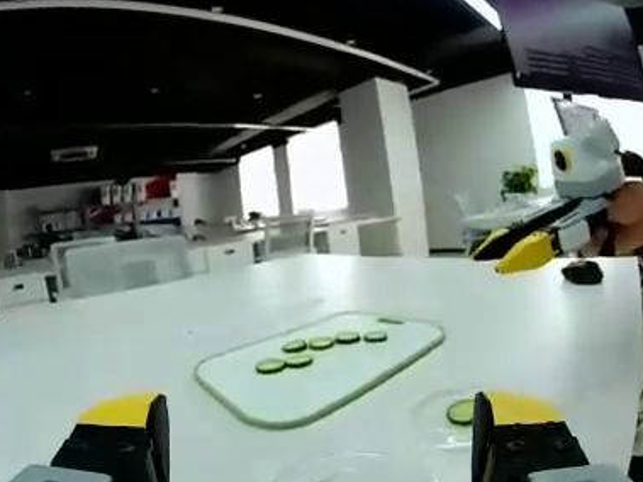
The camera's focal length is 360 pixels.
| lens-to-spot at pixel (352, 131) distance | 15.9 ft |
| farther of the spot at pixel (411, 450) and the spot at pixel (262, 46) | The spot at pixel (262, 46) |
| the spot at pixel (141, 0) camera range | 6.8 ft |
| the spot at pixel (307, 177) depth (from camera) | 19.4 ft |
